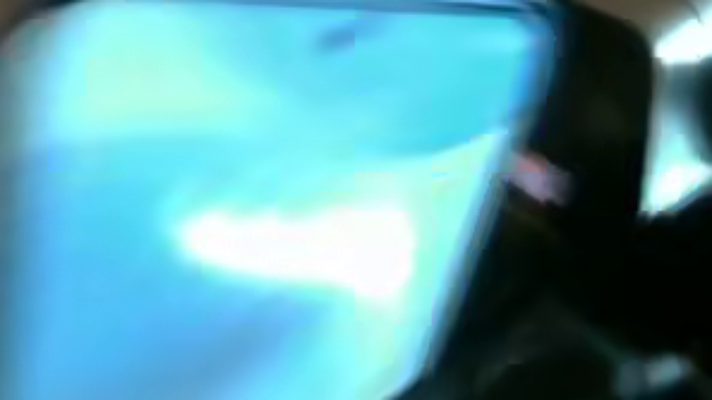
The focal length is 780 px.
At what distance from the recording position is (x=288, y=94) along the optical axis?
0.322 feet

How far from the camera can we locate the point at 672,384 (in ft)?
0.498

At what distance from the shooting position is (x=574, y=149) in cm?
15.4

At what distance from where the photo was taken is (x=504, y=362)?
0.492 ft

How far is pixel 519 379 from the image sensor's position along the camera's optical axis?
148mm

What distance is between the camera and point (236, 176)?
98mm

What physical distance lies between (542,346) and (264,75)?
3.35 inches

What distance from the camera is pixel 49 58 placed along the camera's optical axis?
7.8 cm

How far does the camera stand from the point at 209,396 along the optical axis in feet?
0.365

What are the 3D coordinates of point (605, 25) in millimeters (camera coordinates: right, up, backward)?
(41, 29, -133)

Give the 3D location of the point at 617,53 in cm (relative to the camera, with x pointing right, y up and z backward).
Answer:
(4.3, 2.4, -13.3)

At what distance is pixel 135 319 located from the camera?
9.8cm

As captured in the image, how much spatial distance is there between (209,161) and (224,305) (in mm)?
22

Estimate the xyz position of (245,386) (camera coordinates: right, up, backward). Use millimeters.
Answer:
(-16, -27, -115)
